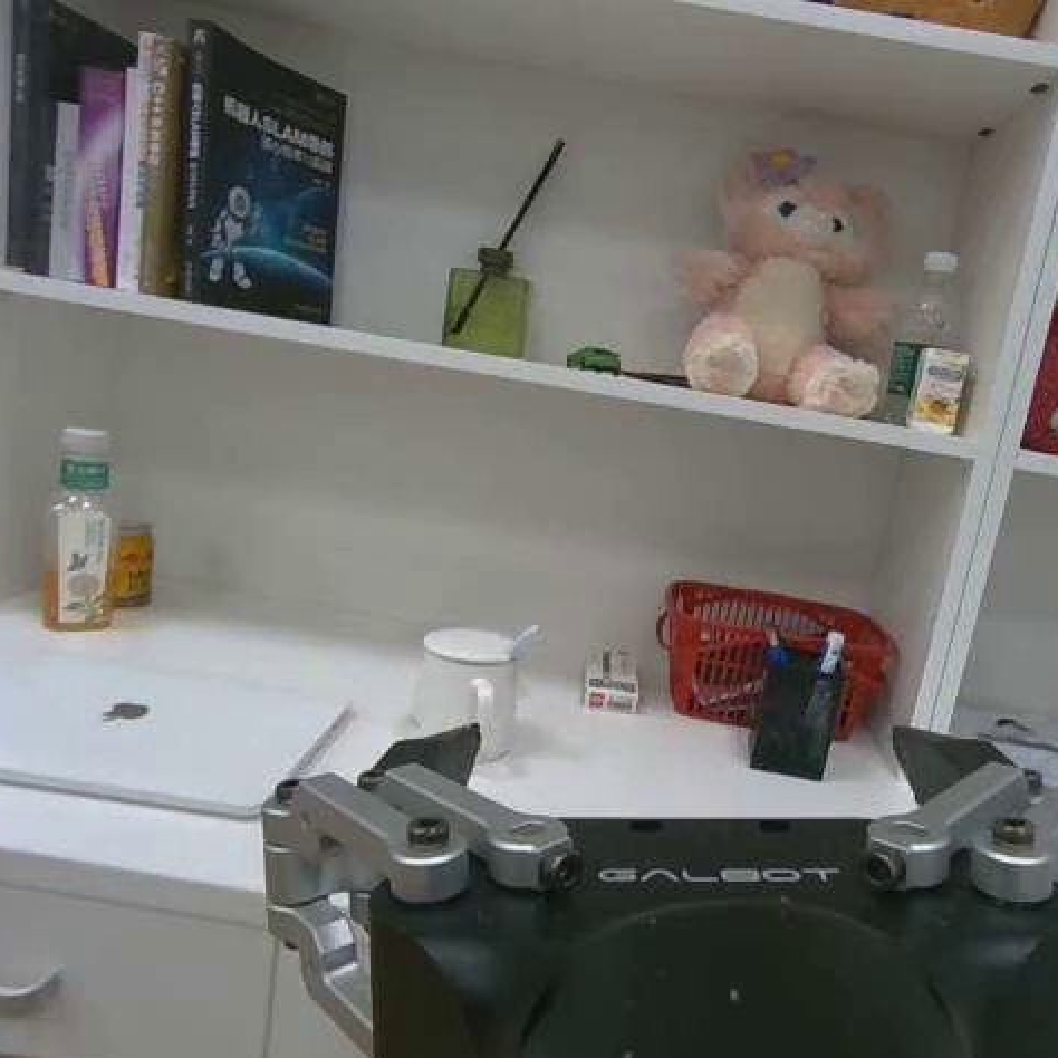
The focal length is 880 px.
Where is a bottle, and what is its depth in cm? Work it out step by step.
Position in the image: (79, 518)
Edge pixels: (76, 631), (84, 430)
Size in pixels = √((84 - 76)² + (631 - 430)²) = 201 px
Real size ≈ 20.2 cm
Distance from the camera = focal length · real size / size in pixels = 880 · 20.2 / 201 = 88.4 cm
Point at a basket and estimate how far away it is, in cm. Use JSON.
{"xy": [713, 626], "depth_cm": 89.3}
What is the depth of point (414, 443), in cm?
105.2
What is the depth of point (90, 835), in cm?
55.3
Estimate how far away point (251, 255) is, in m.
0.895
